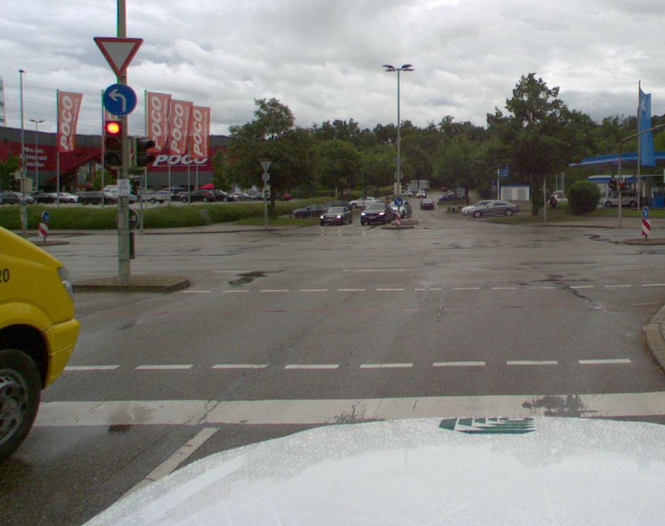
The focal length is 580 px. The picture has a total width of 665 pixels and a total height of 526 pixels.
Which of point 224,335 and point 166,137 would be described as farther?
point 166,137

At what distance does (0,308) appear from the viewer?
160 inches

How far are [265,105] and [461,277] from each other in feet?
123

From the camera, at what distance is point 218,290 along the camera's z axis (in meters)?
11.4

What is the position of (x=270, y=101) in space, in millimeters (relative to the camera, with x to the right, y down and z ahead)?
(-4525, -12741, 47662)

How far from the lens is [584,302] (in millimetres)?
8248

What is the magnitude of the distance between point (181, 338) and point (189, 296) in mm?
3360

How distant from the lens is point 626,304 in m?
7.88

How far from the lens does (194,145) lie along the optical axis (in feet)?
160

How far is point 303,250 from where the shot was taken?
20701mm

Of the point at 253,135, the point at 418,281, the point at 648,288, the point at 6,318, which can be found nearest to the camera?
the point at 6,318

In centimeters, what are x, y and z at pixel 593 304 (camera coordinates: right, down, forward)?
(395, 66, 822)

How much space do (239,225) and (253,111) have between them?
29.9 feet

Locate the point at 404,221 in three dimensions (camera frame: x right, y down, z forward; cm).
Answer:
(560, -298, 4325)

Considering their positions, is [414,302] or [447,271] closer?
[414,302]

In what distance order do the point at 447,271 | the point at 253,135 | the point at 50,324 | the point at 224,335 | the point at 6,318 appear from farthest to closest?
1. the point at 253,135
2. the point at 447,271
3. the point at 224,335
4. the point at 50,324
5. the point at 6,318

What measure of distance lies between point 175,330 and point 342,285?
4.37m

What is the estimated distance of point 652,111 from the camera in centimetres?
3930

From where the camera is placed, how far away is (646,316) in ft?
23.2

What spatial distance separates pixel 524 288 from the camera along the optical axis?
32.9 ft

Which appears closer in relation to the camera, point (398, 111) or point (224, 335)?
point (224, 335)

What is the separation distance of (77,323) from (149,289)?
703cm

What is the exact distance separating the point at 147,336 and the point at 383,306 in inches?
123
